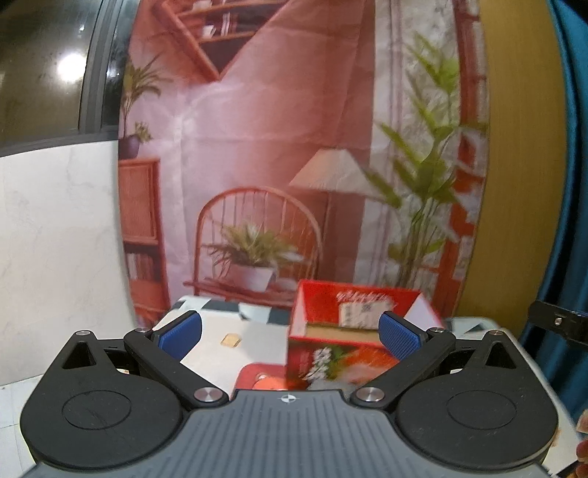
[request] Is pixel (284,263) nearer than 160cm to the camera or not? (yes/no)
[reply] yes
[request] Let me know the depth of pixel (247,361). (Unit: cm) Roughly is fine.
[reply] It's roughly 54cm from the lens.
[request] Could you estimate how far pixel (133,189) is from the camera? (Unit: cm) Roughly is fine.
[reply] I'd estimate 84cm.
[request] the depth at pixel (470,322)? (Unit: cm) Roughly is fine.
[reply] It's roughly 69cm from the lens.
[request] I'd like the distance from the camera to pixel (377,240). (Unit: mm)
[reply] Estimated at 796mm.
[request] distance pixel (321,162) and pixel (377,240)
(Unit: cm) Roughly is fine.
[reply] roughly 28cm
